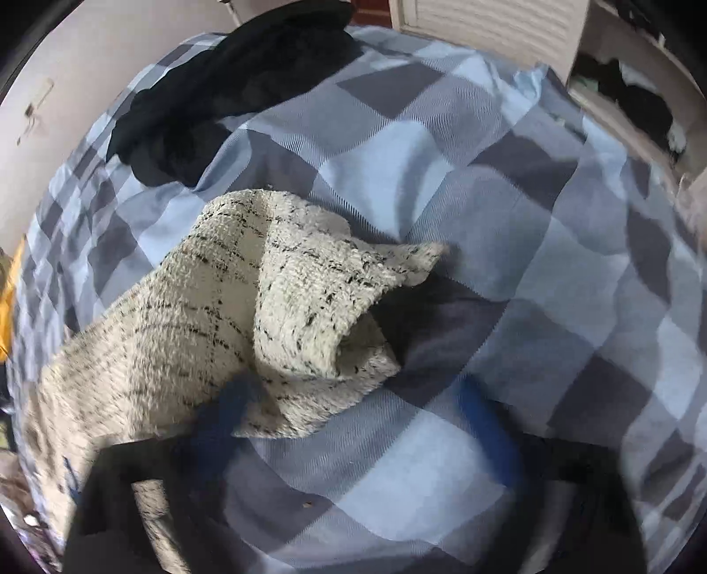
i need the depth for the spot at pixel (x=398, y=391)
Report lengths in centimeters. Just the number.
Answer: 14.4
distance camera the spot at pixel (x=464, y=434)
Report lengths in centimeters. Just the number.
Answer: 12.8
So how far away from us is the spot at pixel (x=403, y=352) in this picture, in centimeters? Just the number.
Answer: 14.6
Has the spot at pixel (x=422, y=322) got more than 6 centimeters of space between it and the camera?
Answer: yes
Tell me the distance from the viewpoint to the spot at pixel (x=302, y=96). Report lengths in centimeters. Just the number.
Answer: 20.2
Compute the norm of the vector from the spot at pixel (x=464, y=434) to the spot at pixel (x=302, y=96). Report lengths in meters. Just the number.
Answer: 0.298
